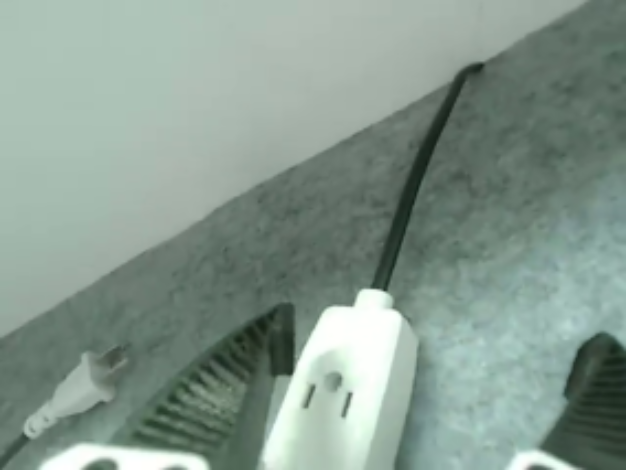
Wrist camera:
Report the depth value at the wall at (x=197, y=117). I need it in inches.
Roughly 8.1 inches
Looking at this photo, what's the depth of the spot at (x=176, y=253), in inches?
Roughly 9.1 inches
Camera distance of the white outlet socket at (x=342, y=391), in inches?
Roughly 4.5 inches
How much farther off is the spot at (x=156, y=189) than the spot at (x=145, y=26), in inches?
Roughly 1.9 inches
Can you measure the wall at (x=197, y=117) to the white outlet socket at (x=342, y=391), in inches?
Roughly 5.8 inches
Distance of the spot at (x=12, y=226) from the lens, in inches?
Roughly 8.8 inches
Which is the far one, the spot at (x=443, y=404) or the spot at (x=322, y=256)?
The spot at (x=322, y=256)
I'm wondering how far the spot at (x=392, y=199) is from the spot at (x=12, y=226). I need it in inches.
Roughly 7.6 inches
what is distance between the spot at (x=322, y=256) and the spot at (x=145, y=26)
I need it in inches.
Roughly 4.6 inches
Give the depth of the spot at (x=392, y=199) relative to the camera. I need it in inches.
Roughly 6.8 inches
